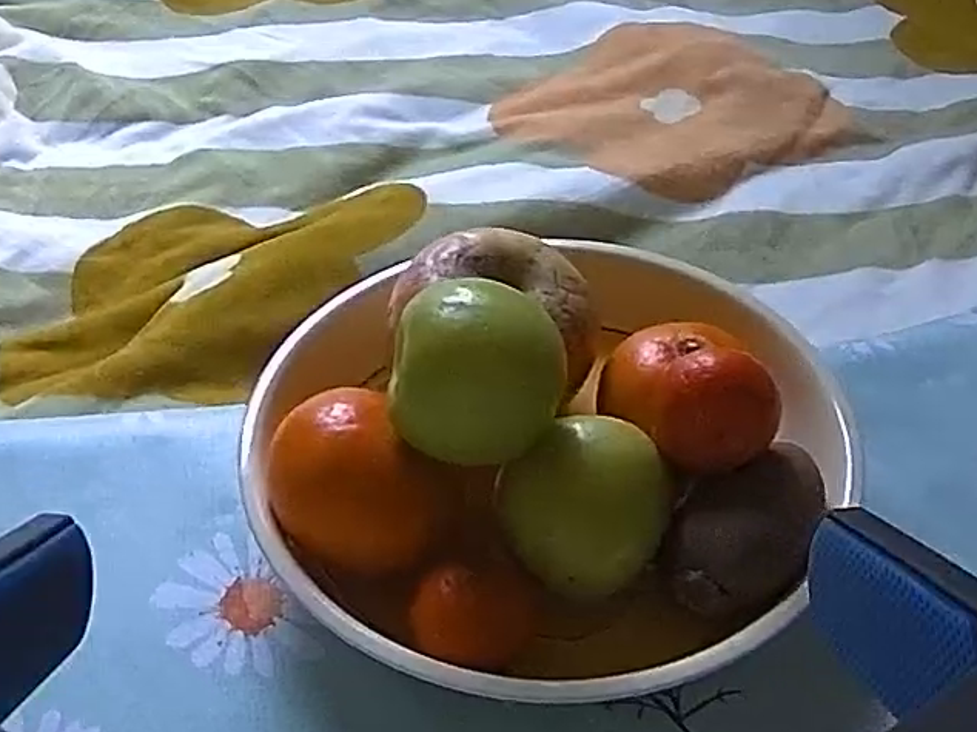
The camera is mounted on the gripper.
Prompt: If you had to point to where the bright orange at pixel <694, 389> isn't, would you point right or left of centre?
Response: left

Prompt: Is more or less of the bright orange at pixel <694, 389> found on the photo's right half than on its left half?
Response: more

